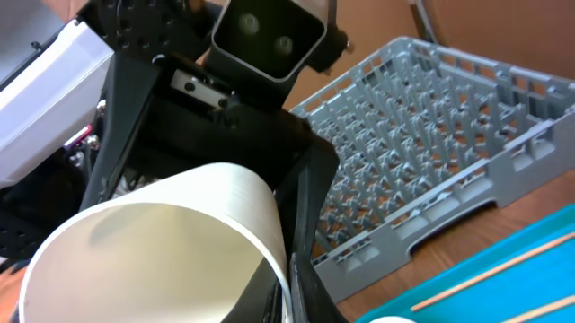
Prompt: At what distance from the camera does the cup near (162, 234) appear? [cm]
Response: 12 cm

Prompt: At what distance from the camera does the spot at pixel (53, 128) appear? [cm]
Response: 23 cm

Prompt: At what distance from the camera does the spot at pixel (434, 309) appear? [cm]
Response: 39 cm

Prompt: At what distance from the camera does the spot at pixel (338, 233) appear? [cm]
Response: 55 cm

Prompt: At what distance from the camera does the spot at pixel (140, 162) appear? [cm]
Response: 16 cm

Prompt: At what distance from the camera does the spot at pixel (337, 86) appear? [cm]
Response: 80 cm

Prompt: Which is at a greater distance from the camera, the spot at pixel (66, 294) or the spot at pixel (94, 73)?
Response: the spot at pixel (94, 73)

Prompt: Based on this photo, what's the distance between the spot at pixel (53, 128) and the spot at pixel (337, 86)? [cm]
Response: 68 cm

